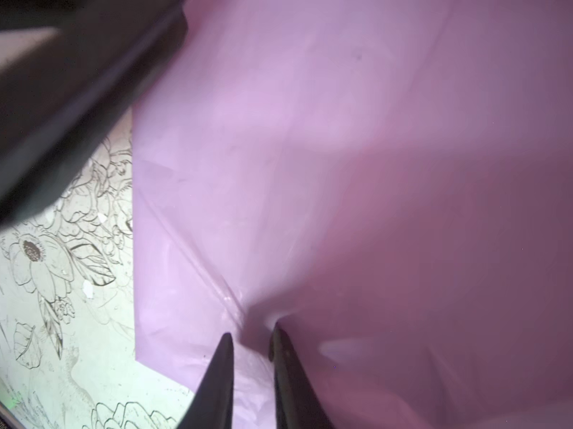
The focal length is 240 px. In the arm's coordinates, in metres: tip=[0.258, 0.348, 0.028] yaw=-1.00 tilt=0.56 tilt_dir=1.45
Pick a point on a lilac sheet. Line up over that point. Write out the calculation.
Lilac sheet: pixel (367, 157)
Where the gripper would land: (263, 326)
Error right in the picture ≈ 0.038 m
Error up in the picture ≈ 0.067 m
Picture right, in the arm's axes = (cos(yaw), sin(yaw)) = (cos(-1.00), sin(-1.00)) = (0.540, -0.841)
Picture up, in the arm's axes = (-sin(yaw), cos(yaw)) = (0.841, 0.540)
Move = error right · picture right + error up · picture up = 0.038 · (0.540, -0.841) + 0.067 · (0.841, 0.540) = (0.077, 0.004) m
Target = tip + move = (0.258, 0.348) + (0.077, 0.004) = (0.335, 0.352) m
Distance to move = √(0.077² + 0.004²) = 0.077 m
Lined up to begin with (within 0.02 m)? 0.077 ≥ 0.02, so no
